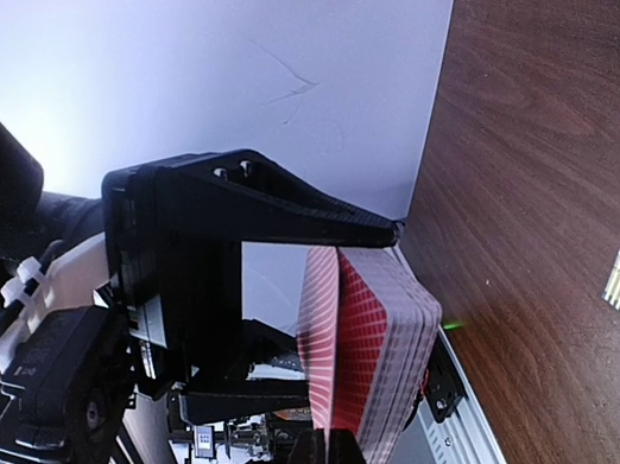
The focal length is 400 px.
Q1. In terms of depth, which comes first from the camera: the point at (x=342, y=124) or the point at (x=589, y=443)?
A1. the point at (x=589, y=443)

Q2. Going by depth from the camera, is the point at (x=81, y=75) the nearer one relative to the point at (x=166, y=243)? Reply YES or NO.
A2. NO

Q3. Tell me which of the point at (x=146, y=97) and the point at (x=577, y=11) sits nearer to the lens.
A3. The point at (x=577, y=11), I think.

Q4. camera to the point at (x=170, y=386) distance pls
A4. Roughly 168 mm.

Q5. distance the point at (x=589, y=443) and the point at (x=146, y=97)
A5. Best guess: 589 mm.

